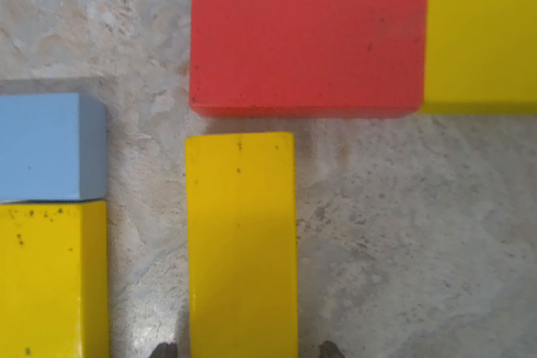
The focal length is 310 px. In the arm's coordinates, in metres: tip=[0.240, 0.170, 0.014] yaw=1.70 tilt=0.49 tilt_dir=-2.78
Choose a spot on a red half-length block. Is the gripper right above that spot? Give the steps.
Red half-length block: at (304, 51)
Where the gripper would land: (245, 356)
Error right in the image ≈ 0.017 m
Error up in the image ≈ 0.082 m
Image right, in the arm's axes = (cos(yaw), sin(yaw)) = (cos(1.70), sin(1.70)) = (-0.129, 0.992)
Image up, in the arm's axes = (-sin(yaw), cos(yaw)) = (-0.992, -0.129)
Move = error right * image right + error up * image up = 0.017 * (-0.129, 0.992) + 0.082 * (-0.992, -0.129) = (-0.084, 0.006) m
Target = tip + move = (0.240, 0.170) + (-0.084, 0.006) = (0.156, 0.176) m
Length of the move = sqrt((-0.084)^2 + 0.006^2) = 0.084 m
Lined up (within 0.02 m)? 0.084 >= 0.02, so no
